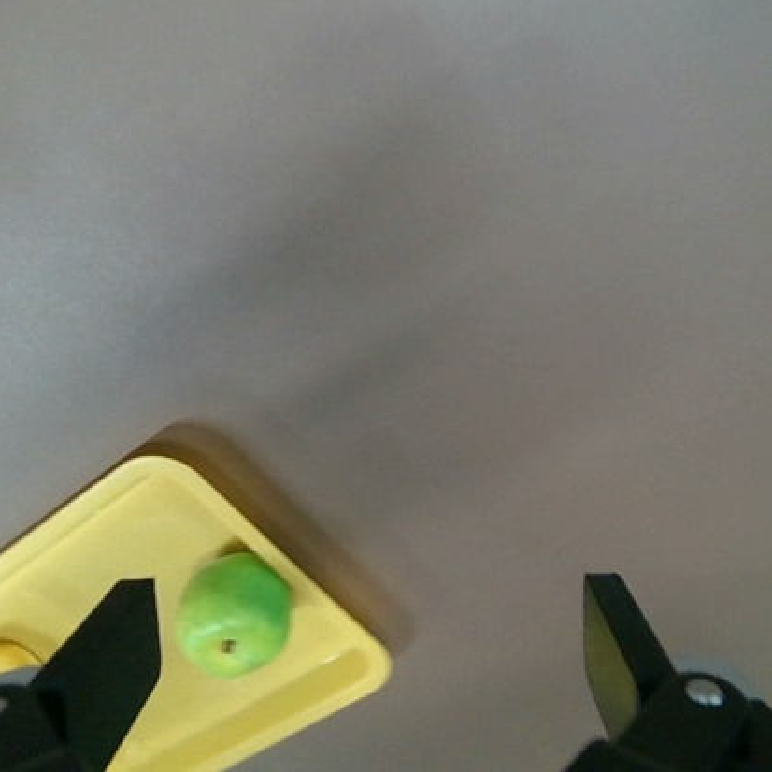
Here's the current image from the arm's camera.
- Do I correct left or right to get aligned with the apple?
- Left
- Project the fingertip-to-apple vector onto the approach axis: how long is it in cm? A rough figure will do. Write numbers in words.
- Thirty-one centimetres
- Up or down, and how much, to bring the fingers in line with the apple in the wrist camera picture in cm? A rough figure will do. Write numbers in words.
- Down by eighteen centimetres
